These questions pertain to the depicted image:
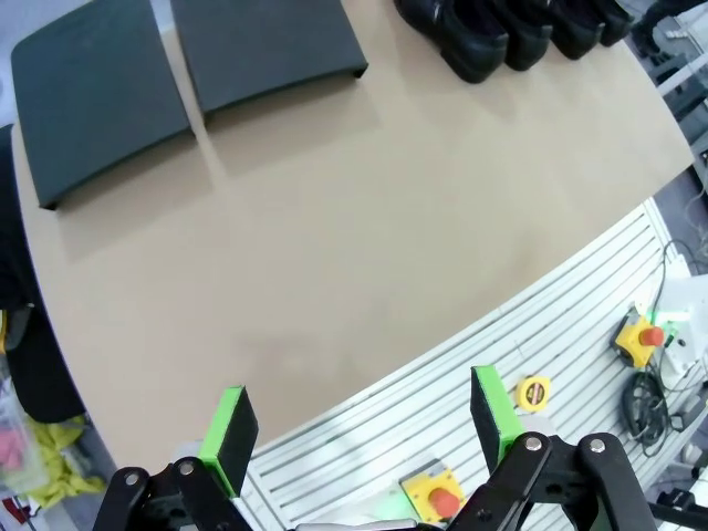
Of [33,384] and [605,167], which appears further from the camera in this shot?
[33,384]

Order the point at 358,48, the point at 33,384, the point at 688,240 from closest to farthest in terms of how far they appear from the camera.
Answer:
the point at 358,48 → the point at 33,384 → the point at 688,240

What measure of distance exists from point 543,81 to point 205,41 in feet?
1.780

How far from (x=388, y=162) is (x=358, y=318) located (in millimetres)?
206

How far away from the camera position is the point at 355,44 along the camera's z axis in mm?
461

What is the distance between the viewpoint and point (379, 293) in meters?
0.483

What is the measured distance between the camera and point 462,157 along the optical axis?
0.534 metres

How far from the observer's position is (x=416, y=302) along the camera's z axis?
1.605 feet

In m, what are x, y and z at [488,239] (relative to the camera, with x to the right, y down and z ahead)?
(0.179, -0.044, 0.519)

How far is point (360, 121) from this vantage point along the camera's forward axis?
518mm

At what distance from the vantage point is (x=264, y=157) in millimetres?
488

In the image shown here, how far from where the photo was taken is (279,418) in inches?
17.32

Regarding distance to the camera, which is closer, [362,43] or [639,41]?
[362,43]

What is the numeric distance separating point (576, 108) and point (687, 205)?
2148 millimetres

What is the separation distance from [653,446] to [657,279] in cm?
37.4

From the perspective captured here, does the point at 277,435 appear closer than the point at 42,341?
Yes

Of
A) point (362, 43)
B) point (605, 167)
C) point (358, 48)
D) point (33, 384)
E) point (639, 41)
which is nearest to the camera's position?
point (358, 48)

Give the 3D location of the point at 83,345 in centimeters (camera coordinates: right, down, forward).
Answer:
(-33.4, 9.0, 41.3)

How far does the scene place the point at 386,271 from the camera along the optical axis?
0.489 m

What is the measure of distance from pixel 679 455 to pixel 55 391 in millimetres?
1581

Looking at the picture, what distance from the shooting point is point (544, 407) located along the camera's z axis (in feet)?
2.013

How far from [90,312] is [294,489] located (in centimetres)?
39.3

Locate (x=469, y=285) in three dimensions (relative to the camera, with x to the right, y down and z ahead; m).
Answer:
(0.148, 0.018, 0.504)
